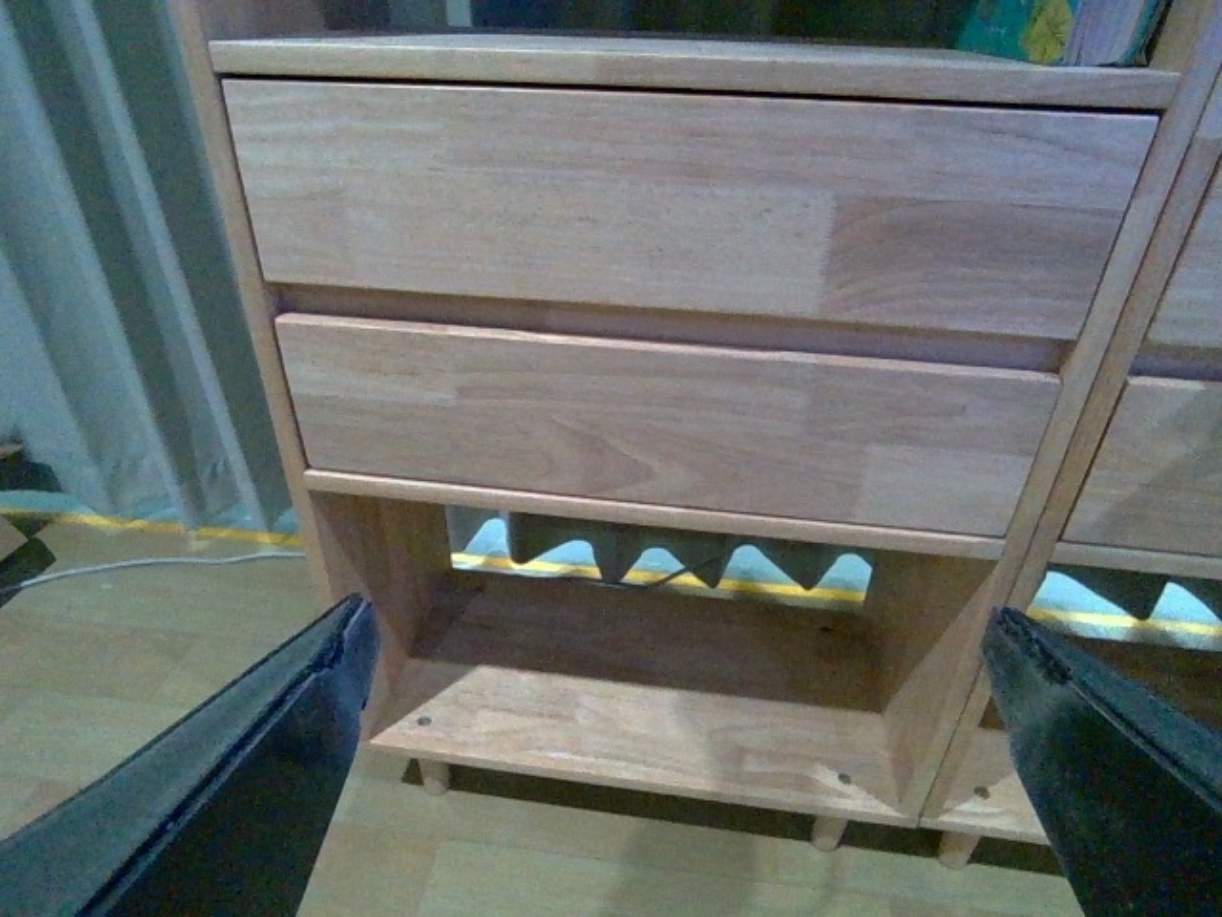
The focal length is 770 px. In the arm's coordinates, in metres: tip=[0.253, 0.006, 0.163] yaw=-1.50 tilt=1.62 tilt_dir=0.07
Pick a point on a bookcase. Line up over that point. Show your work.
Bookcase: pixel (816, 295)
Spot straight below the gripper: below the picture
Error right in the picture: about 0.121 m
Error up in the picture: about 0.394 m
Picture right, in the arm's axes = (cos(yaw), sin(yaw)) = (cos(-1.50), sin(-1.50)) = (0.071, -0.997)
Picture up, in the arm's axes = (-sin(yaw), cos(yaw)) = (0.997, 0.071)
Move = error right * picture right + error up * picture up = 0.121 * (0.071, -0.997) + 0.394 * (0.997, 0.071) = (0.401, -0.093) m
New position = tip + move = (0.253, 0.006) + (0.401, -0.093) = (0.654, -0.087) m
Length of the move = sqrt(0.401^2 + (-0.093)^2) = 0.412 m
Lined up before the move (within 0.02 m)? 0.412 >= 0.02, so no
